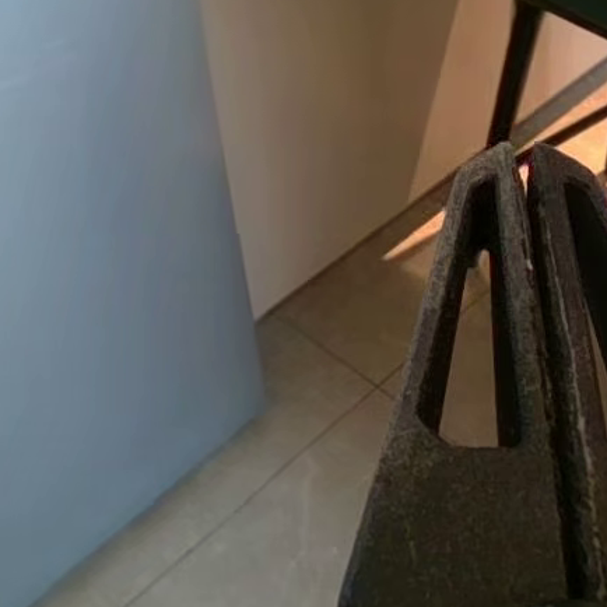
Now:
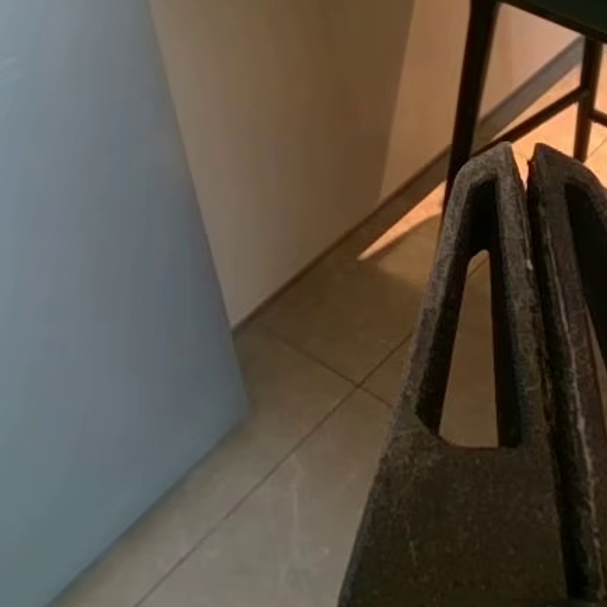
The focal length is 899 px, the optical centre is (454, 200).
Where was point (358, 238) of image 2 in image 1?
[383, 238]
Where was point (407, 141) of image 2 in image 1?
[440, 144]
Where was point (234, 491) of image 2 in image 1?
[246, 485]
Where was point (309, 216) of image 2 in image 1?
[338, 213]
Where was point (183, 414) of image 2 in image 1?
[201, 405]
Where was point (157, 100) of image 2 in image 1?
[197, 90]
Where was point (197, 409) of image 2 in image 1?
[215, 400]
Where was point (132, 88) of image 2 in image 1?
[173, 77]
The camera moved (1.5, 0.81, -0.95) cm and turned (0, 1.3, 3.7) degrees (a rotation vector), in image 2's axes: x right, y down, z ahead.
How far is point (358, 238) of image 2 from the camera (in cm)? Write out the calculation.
In image 1: (383, 238)
Lens distortion: small
Corrected for the turn = (383, 238) rotated by (0, -1.3, -3.7) degrees = (365, 243)
Disparity in x = 365 - 358 = 7 px, too small to triangulate
Depth: about 144.9 cm
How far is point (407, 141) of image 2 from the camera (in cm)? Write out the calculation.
In image 1: (440, 144)
Lens distortion: small
Corrected for the turn = (440, 144) rotated by (0, -1.3, -3.7) degrees = (416, 146)
Disparity in x = 416 - 407 = 9 px, too small to triangulate
Depth: about 140.7 cm
